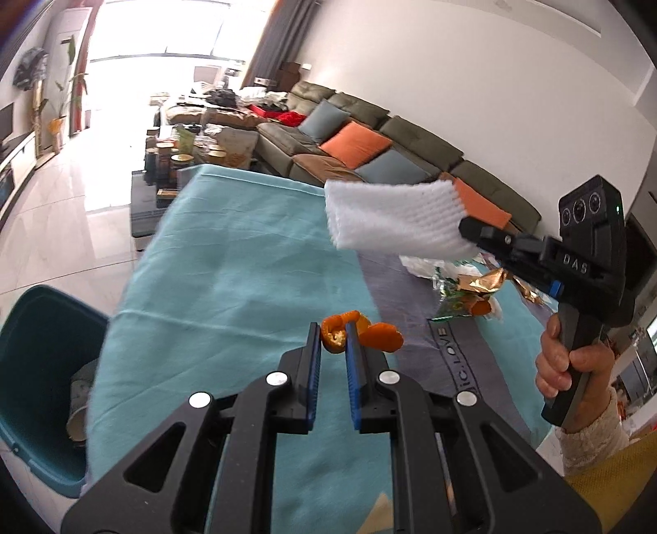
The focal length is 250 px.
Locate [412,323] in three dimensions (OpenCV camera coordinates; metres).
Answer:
(0.083, 0.060, 0.247)

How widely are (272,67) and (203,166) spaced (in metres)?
3.63

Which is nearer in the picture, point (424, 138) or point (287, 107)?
point (424, 138)

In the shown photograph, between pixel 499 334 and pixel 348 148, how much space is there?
1.80m

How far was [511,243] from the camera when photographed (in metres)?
0.17

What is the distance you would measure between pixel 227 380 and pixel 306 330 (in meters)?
0.07

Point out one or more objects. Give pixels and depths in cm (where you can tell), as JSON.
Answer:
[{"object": "white foam net sleeve", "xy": [390, 218]}, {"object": "teal bin", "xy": [37, 370]}, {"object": "teal tablecloth", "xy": [230, 279], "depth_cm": 19.9}, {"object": "sofa", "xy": [411, 140], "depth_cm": 173.2}]

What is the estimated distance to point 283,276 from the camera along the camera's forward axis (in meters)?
0.23

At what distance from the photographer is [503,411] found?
197mm

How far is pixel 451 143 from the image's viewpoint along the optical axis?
5.535 feet

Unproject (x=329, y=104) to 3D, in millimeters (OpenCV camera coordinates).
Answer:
(-16, -1522, 2042)

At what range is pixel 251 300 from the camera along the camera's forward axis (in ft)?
0.63

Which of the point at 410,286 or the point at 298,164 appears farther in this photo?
the point at 298,164

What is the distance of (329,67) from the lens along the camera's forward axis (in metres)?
2.45

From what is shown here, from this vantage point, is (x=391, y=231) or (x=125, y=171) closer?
(x=391, y=231)

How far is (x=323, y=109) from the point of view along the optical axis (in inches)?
79.93

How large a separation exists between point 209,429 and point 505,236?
0.22 m

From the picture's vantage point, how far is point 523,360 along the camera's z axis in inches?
11.04
